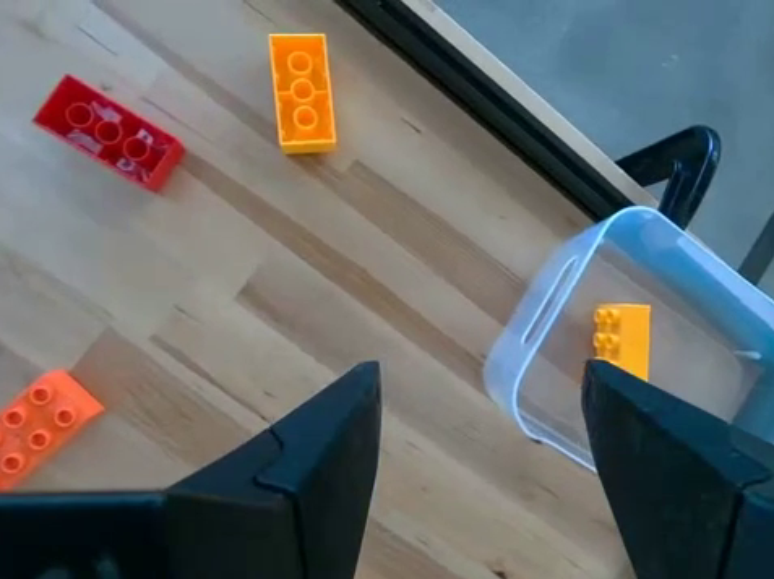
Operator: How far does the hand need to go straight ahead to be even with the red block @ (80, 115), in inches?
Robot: around 7.7 in
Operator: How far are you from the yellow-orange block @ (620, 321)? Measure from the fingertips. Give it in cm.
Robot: around 24.2 cm
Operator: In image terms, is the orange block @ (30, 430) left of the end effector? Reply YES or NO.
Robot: YES
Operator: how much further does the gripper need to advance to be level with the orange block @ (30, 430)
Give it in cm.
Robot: around 12.8 cm
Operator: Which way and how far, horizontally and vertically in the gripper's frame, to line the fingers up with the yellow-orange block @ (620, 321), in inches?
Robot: 4.0 in to the right; 3.0 in down
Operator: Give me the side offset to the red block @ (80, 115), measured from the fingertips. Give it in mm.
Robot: 200 mm to the left
